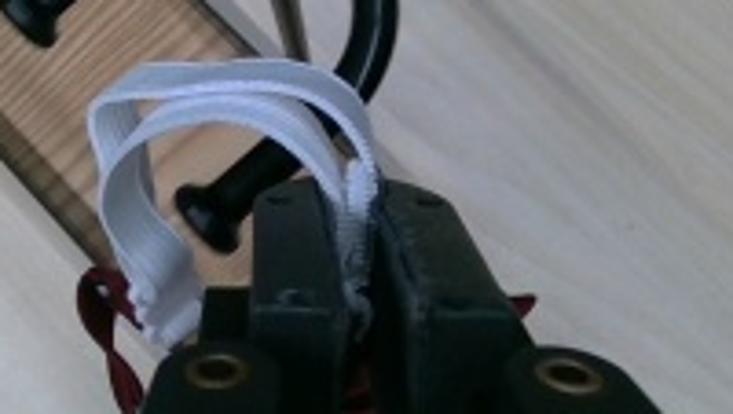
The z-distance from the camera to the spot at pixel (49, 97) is 308 mm.
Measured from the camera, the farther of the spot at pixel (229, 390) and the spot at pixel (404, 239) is the spot at pixel (404, 239).
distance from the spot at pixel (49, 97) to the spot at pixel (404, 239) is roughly 259 mm
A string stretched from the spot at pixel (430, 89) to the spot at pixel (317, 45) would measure 50 mm.
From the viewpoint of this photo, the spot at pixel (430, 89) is 328 mm away.
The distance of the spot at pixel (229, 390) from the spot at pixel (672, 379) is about 281 mm.
